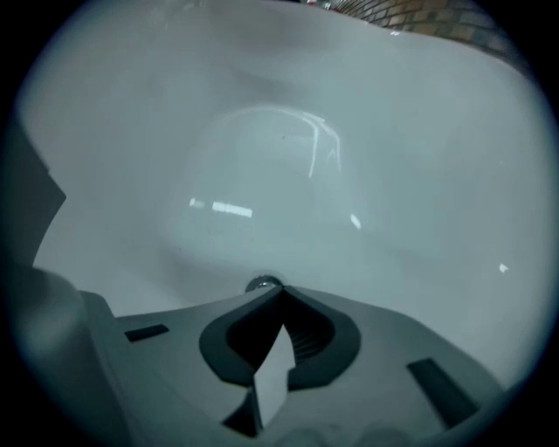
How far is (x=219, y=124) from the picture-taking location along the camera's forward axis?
210mm

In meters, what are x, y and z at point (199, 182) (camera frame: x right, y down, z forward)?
(-0.148, -0.071, 0.210)

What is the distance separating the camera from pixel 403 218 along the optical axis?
0.695 ft

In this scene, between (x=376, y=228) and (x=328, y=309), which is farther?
(x=376, y=228)

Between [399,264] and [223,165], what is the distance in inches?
15.49

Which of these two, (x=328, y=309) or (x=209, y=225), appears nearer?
(x=328, y=309)

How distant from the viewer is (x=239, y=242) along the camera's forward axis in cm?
21.2

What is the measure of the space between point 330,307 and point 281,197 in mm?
181

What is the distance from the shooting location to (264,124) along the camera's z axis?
0.707 ft

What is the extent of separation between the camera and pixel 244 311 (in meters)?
0.068

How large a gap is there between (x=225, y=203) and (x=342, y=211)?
0.671 feet

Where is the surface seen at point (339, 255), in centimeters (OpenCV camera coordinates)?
(10.2, 5.9, 21.7)

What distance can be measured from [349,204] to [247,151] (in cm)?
20.7

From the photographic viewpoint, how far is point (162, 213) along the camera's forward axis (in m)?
0.202

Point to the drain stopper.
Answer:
(262, 285)

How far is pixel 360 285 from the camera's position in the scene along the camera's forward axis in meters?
0.214

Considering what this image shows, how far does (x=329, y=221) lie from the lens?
0.726ft
